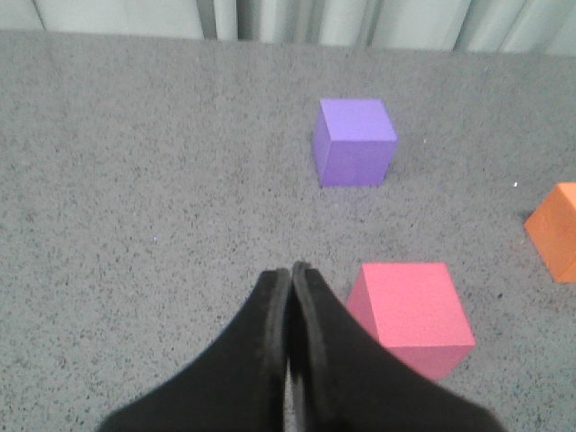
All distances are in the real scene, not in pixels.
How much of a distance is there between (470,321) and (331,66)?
1.179ft

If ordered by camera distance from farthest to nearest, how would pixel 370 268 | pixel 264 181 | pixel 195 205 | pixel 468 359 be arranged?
pixel 264 181, pixel 195 205, pixel 468 359, pixel 370 268

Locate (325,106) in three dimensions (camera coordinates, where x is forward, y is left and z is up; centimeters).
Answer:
(41.4, -3.5, 10.3)

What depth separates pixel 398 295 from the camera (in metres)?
0.291

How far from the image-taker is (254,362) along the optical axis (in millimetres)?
74

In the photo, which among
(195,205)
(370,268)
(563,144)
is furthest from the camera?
(563,144)

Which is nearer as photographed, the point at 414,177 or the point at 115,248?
the point at 115,248

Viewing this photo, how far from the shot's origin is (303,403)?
8.6 cm

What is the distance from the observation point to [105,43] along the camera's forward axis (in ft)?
1.812

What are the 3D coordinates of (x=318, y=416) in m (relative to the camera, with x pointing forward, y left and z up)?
(0.066, -0.004, -0.029)

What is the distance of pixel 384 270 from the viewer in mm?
302

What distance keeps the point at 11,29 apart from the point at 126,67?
168 millimetres

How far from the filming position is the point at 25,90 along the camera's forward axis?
0.478 metres

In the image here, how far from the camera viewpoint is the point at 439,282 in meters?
0.299

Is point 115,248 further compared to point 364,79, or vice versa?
point 364,79

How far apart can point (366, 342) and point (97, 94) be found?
1.597 feet

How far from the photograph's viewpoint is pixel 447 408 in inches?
2.44

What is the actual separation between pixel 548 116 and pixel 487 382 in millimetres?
369

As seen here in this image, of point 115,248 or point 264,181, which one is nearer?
point 115,248

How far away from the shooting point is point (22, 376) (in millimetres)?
294

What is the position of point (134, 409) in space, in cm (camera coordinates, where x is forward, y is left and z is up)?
(6.1, 2.0, -2.6)

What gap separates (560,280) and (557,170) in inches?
5.95

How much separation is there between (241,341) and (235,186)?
342 mm
